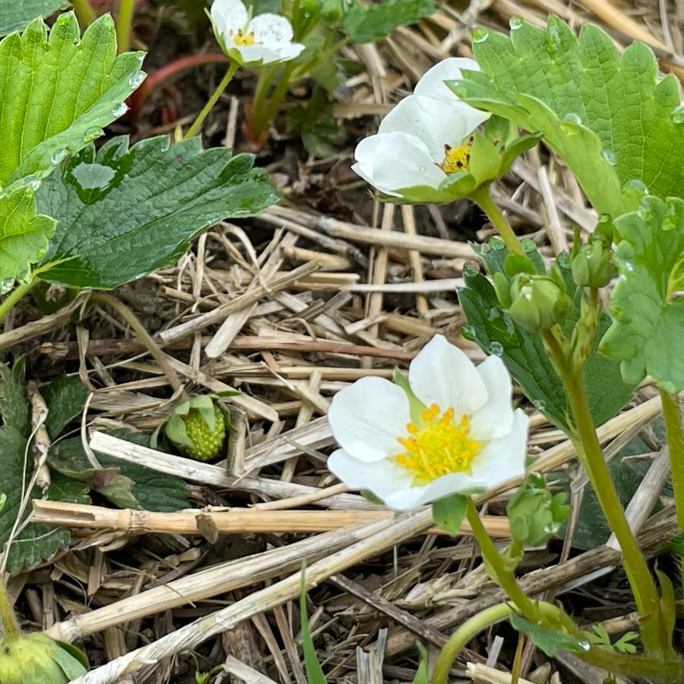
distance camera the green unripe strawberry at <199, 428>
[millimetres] approximately 259 millimetres
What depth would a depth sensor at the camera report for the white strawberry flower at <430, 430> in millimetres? approximately 214 millimetres
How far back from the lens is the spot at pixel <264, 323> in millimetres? approximately 289 millimetres
